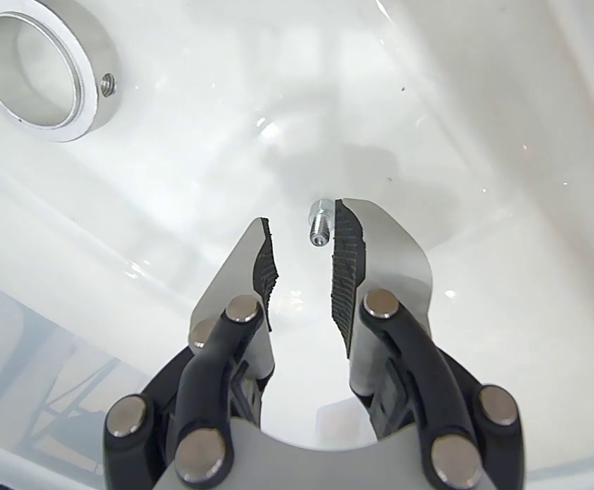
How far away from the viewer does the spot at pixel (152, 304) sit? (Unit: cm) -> 21.0 centimetres
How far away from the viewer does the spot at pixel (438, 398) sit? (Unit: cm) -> 6.6 centimetres
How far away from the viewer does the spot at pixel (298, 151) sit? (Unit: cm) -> 13.1 centimetres
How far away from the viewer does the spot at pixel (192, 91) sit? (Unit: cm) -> 12.3 centimetres
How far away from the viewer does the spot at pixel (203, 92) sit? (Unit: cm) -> 12.3 centimetres
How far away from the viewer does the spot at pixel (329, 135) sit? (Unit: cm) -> 12.4 centimetres
